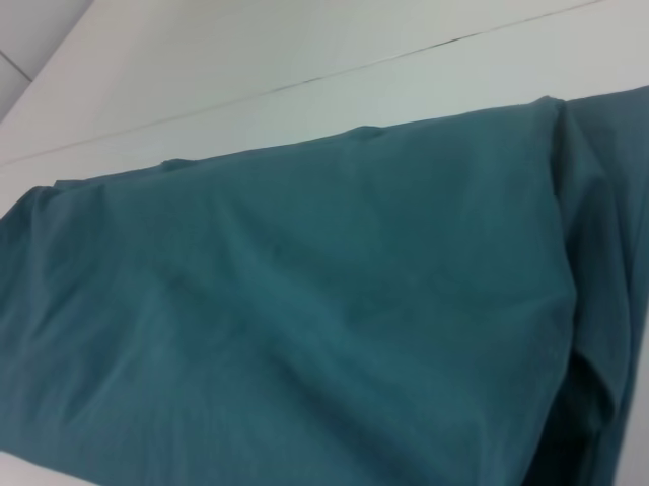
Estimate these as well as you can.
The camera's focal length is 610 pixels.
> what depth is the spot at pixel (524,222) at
28.1 cm.
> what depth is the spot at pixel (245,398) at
30.7 cm.
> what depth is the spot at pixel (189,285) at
39.0 cm.
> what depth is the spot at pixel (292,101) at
47.0 cm.
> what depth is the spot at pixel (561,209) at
27.5 cm.
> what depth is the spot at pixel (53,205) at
57.2 cm.
